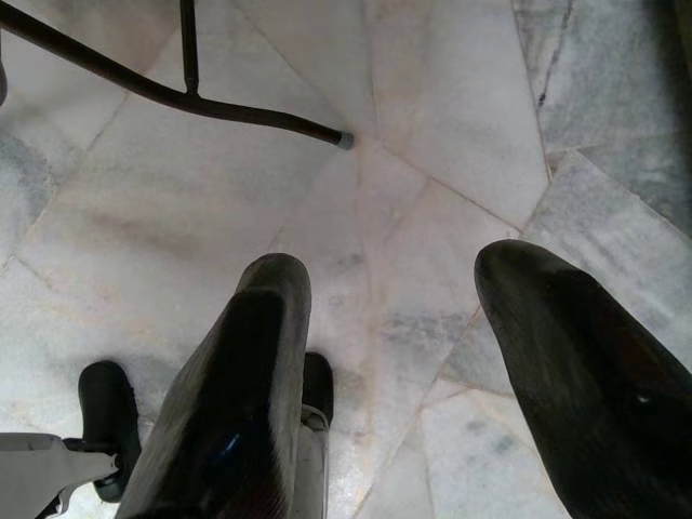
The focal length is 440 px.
Q: Range to point (x=233, y=228)?
A: The distance between the lens and point (x=233, y=228) is 66 centimeters.
Q: What's the range from the camera to point (x=362, y=329)?
A: The distance from the camera to point (x=362, y=329) comes out to 65 centimeters.
Q: Now find how far point (x=408, y=173) is from the dark bench leg near (x=163, y=91).
A: The distance from the dark bench leg near (x=163, y=91) to point (x=408, y=173) is 36 centimeters.
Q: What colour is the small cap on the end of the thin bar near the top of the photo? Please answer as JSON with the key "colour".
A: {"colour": "grey"}
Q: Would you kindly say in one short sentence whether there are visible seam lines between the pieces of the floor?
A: Yes, seam lines can be seen between the floor pieces.
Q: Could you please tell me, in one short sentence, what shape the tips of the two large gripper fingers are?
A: The tips of the gripper fingers are rounded.
Q: depth from camera for the dark bench leg near (x=163, y=91)
A: From the lens, the dark bench leg near (x=163, y=91) is about 50 centimeters away.
